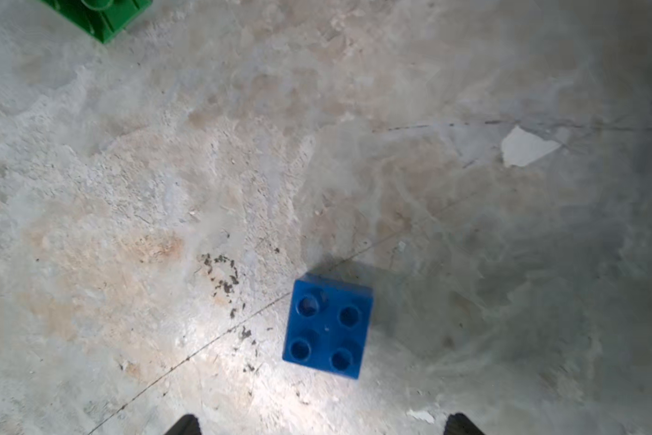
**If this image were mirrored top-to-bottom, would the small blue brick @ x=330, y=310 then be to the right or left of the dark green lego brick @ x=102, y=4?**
Right

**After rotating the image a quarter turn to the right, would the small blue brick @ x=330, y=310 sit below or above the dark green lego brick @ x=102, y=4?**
Below

